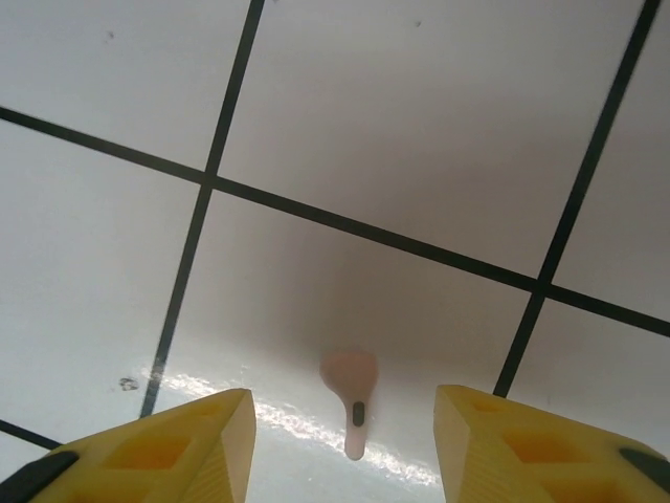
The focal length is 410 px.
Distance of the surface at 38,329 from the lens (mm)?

about 133 mm

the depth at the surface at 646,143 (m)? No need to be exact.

about 0.11 m

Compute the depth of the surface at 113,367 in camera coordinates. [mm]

about 131 mm

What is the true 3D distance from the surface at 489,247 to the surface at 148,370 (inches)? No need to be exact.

about 4 in

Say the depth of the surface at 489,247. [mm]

about 114 mm

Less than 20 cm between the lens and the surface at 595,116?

yes

